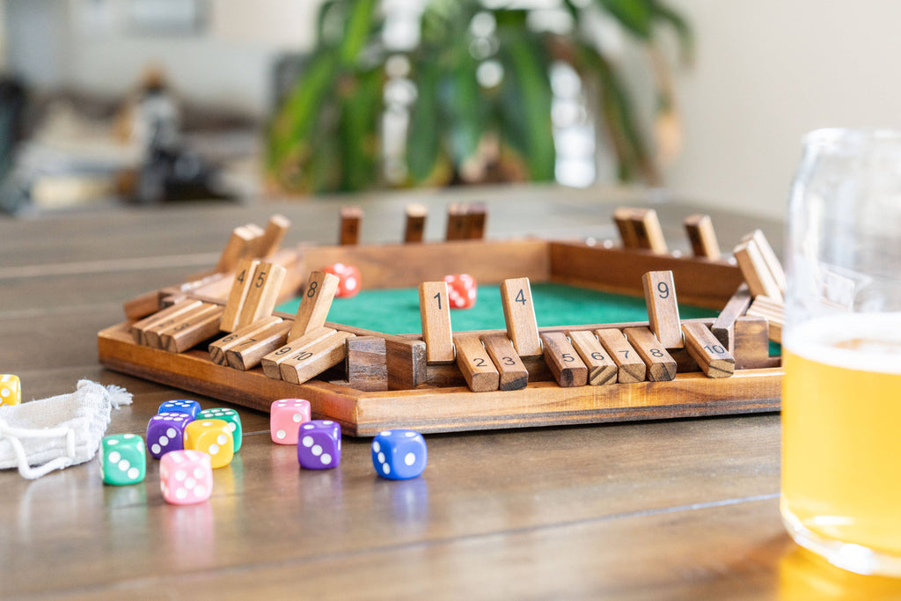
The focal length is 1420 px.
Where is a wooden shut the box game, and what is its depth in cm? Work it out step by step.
Pixel: (465, 362)
Endpoints: (98, 335), (780, 330)
Size in pixels = √((780 − 98)² + (335 − 330)²) = 682 px
Actual size ≈ 27.4 cm
Distance from the camera = focal length × actual size / size in pixels = 1420 × 27.4 / 682 = 57.0 cm
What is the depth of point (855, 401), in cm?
41.3
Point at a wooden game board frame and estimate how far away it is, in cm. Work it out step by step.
Pixel: (459, 401)
Endpoints: (103, 347), (773, 358)
Size in pixels = √((773 − 103)² + (358 − 347)²) = 670 px
Actual size ≈ 27.3 cm
Distance from the camera = focal length × actual size / size in pixels = 1420 × 27.3 / 670 = 57.9 cm
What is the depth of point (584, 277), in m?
0.772
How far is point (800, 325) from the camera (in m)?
0.432
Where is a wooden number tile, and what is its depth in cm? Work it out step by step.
Pixel: (436, 322)
Endpoints: (432, 282), (441, 362)
Size in pixels = √((441 − 432)² + (362 − 282)²) = 81 px
Actual size ≈ 3.1 cm
Distance from the camera = focal length × actual size / size in pixels = 1420 × 3.1 / 81 = 54.3 cm
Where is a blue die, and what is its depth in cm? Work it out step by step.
Pixel: (399, 454)
Endpoints: (372, 454), (428, 454)
Size in pixels = 428 − 372 = 56 px
Actual size ≈ 1.9 cm
Distance from the camera = focal length × actual size / size in pixels = 1420 × 1.9 / 56 = 48.2 cm
